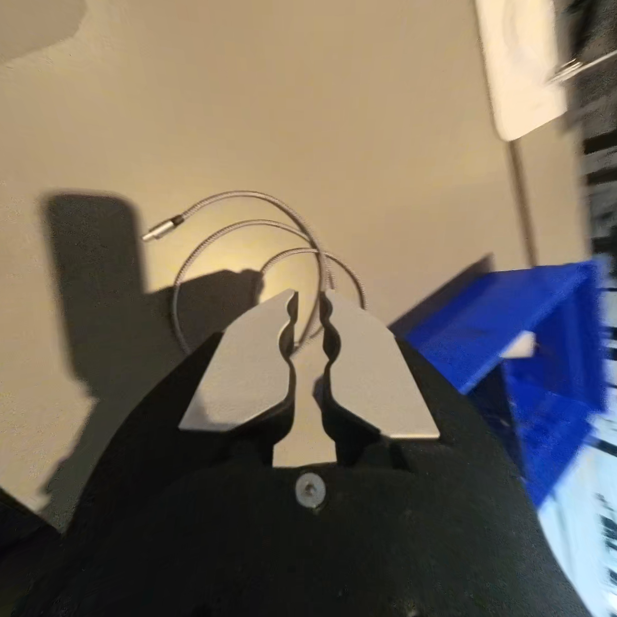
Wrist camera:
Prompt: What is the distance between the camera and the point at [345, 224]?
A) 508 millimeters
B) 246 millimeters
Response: B

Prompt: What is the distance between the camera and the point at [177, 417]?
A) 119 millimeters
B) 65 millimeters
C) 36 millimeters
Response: B

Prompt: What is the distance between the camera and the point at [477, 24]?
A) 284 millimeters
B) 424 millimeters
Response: A

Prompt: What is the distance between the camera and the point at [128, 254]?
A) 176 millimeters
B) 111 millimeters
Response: A

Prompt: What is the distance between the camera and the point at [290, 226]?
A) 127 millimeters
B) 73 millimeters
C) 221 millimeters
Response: C

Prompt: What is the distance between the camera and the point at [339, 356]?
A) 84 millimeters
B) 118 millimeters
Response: A

